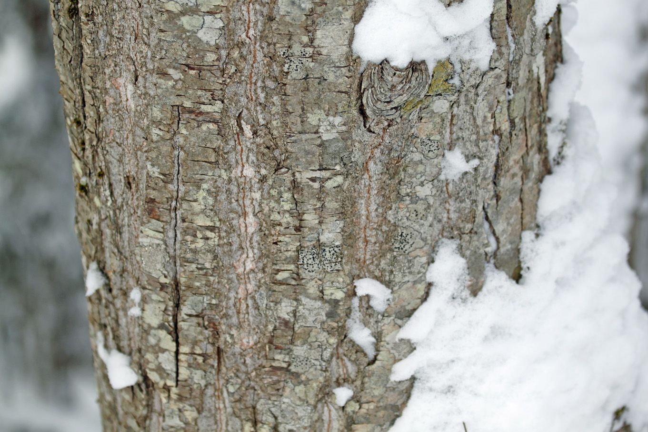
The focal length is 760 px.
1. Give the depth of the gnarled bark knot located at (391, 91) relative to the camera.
20 in
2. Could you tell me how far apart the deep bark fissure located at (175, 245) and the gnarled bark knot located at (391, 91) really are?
8 in
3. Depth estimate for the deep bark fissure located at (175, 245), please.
22 in
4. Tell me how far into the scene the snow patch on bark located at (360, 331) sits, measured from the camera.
23 in
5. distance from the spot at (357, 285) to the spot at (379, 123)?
5 in
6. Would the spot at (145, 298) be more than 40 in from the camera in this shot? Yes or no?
no
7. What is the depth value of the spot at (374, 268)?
22 in
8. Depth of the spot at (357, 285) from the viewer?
22 in
